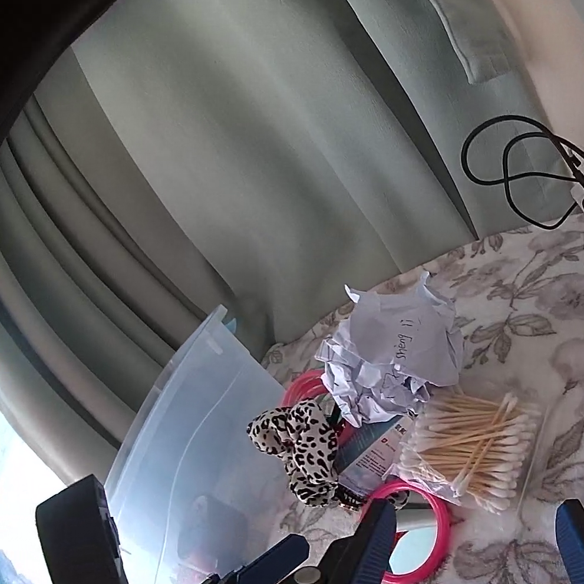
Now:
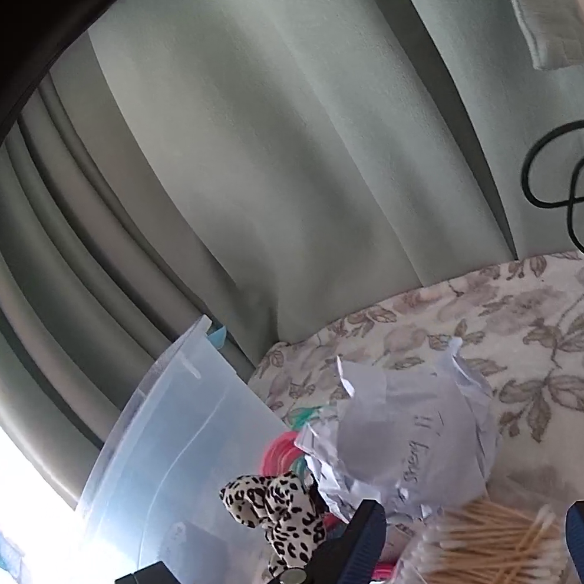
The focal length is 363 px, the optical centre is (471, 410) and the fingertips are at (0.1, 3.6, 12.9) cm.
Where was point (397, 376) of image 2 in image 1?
[386, 297]
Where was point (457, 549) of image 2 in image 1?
[443, 431]
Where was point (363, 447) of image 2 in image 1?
[366, 337]
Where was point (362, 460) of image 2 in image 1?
[366, 346]
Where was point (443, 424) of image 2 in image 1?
[421, 324]
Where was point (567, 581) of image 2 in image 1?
[535, 453]
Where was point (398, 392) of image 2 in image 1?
[388, 306]
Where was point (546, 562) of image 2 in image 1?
[514, 432]
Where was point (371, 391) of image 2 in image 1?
[370, 304]
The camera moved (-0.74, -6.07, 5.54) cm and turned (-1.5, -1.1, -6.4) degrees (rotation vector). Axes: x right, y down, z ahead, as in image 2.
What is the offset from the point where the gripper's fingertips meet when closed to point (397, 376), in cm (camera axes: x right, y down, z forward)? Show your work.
In image 1: (386, 297)
Lens distortion: too large to triangulate
Estimated depth ≈ 13.8 cm
Right of the camera = (x − centre x) × depth / focal length = (397 − 471) × 13.8 / 363 = -2.8 cm
Down from the camera = (y − centre y) × depth / focal length = (376 − 410) × 13.8 / 363 = -1.3 cm
From the fingertips = (right, down, depth) − fingertips = (-2.8, -1.3, 13.8) − (0.1, 3.6, 12.9) = (-2.9, -4.9, 0.9) cm
Would the fingertips close on that exact spot? no
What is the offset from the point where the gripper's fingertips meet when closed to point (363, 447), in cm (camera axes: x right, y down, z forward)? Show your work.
In image 1: (366, 337)
Lens distortion: small
Without the rotation = (366, 337) rotated by (1.5, 1.1, 6.4) degrees = (382, 317)
Shift in y = 317 − 447 = -130 px
Pixels from centre = 317 − 410 = -93 px
Depth = (focal length × move down − pixels from centre × move ahead) / shift = (363 × (-6.07) − (-93) × 5.54) / (-130) = (-2203.41 − (-515.22)) / (-130) = -1688.19 / (-130) = 13.0 cm
Right of the camera ≈ -4.0 cm
Down from the camera ≈ 1.4 cm
From the fingertips = (right, down, depth) − fingertips = (-4.0, 1.4, 13.0) − (0.1, 3.6, 12.9) = (-4.1, -2.2, 0.1) cm
Would the fingertips close on that exact spot? no
